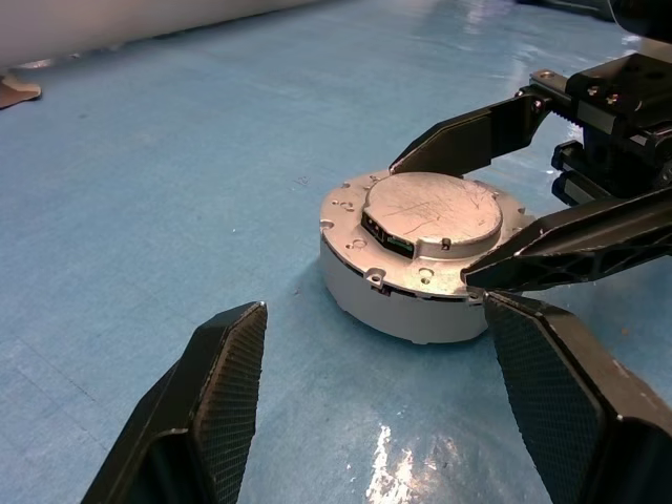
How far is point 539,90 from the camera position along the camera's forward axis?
17.3cm

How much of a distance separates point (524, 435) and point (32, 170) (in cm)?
33.6

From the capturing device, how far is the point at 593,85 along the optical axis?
15.5cm

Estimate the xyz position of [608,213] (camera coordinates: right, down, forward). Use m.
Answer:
(0.087, -0.014, 0.129)

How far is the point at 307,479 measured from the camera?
0.141 metres

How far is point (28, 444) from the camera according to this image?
5.85 inches

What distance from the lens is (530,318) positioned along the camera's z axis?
80 millimetres

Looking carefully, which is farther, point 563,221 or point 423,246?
point 423,246

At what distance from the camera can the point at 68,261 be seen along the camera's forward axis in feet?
0.725

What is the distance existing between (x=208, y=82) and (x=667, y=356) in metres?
0.424

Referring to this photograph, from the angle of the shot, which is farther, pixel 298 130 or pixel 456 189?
pixel 298 130

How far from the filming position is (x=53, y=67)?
0.422 metres

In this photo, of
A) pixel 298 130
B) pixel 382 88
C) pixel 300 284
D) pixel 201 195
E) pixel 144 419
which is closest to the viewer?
pixel 144 419

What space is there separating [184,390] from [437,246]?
11.0 cm

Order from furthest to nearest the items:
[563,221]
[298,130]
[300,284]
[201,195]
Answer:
1. [298,130]
2. [201,195]
3. [300,284]
4. [563,221]

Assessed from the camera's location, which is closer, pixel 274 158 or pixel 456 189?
pixel 456 189

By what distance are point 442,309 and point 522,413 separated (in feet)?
0.223

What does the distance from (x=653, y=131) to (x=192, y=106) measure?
34.6 centimetres

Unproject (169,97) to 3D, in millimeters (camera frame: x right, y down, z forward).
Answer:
(-155, -151, 383)

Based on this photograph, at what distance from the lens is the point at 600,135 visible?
15.9 cm

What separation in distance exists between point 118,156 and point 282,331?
0.208 metres

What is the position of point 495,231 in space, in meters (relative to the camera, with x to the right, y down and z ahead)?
(0.062, -0.010, 0.160)

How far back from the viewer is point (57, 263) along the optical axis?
0.220 m
